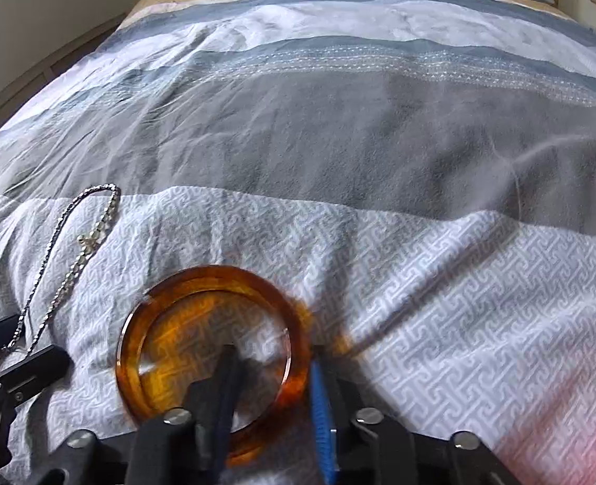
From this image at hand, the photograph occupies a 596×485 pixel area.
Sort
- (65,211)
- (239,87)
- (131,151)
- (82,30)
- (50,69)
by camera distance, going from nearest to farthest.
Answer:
1. (65,211)
2. (131,151)
3. (239,87)
4. (50,69)
5. (82,30)

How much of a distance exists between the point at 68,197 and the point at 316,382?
217 millimetres

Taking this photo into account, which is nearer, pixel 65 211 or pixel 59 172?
pixel 65 211

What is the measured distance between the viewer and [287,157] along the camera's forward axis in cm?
17.1

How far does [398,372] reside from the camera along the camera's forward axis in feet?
0.315

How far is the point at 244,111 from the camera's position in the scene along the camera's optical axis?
0.213 m

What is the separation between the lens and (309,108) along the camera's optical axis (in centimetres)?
20.3

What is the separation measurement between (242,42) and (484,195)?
14.37 inches

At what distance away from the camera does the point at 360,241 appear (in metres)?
0.130

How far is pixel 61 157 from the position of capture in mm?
249

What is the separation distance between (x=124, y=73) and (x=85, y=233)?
383 millimetres

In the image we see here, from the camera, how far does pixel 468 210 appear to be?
13.0cm

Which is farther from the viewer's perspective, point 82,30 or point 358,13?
point 82,30

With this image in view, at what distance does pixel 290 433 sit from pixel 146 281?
0.089 meters

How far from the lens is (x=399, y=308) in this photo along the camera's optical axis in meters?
0.110

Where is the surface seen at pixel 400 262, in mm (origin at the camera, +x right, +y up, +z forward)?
(40, -7, 120)

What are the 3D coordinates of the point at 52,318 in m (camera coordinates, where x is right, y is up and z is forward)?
(-0.125, -0.036, 0.127)
